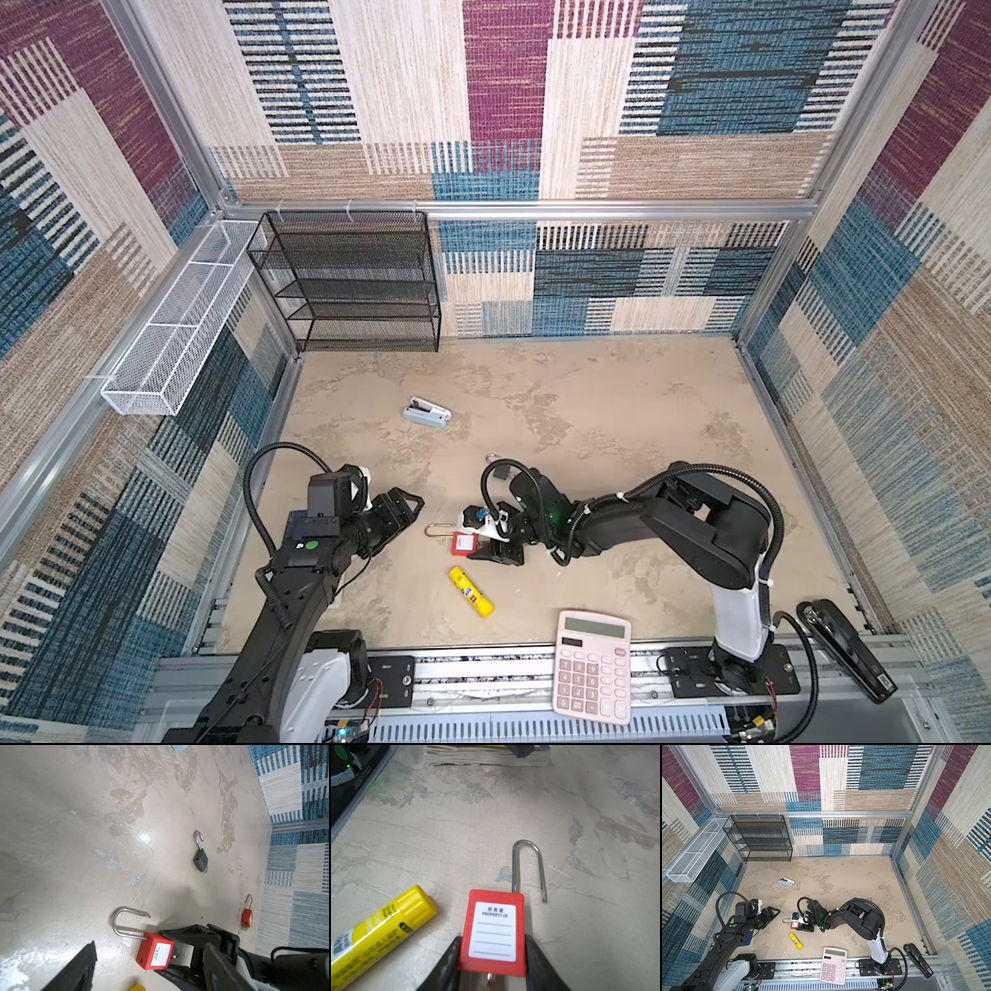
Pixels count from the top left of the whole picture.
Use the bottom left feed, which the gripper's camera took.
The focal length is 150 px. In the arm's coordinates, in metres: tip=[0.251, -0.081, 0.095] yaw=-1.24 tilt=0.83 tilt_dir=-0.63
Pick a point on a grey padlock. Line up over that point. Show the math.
Grey padlock: at (200, 859)
Going straight down, the gripper lands at: (95, 920)
Gap right in the picture: about 0.185 m
Gap up in the picture: about 0.064 m
Picture right, in the arm's axes = (cos(yaw), sin(yaw)) = (cos(-1.24), sin(-1.24)) = (0.325, -0.946)
Picture up, in the arm's axes = (-sin(yaw), cos(yaw)) = (0.946, 0.325)
Move = gap right * picture right + gap up * picture up = 0.185 * (0.325, -0.946) + 0.064 * (0.946, 0.325) = (0.121, -0.154) m
Target = tip + move = (0.251, -0.081) + (0.121, -0.154) = (0.372, -0.235) m
Distance to move = sqrt(0.121^2 + (-0.154)^2) = 0.196 m
Lined up before the move (within 0.02 m)? 0.196 >= 0.02, so no
